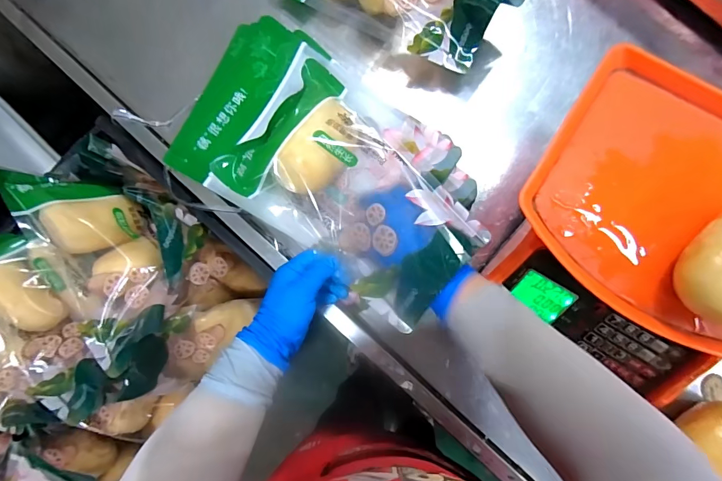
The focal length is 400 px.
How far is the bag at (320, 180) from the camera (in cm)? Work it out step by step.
Edge pixels: (209, 80), (467, 264)
Physical size ≈ 36.0 cm
Size in pixels = √((467 - 209)² + (264 - 80)²) = 317 px
Distance from the camera = focal length × physical size / size in pixels = 400 × 36.0 / 317 = 45.4 cm
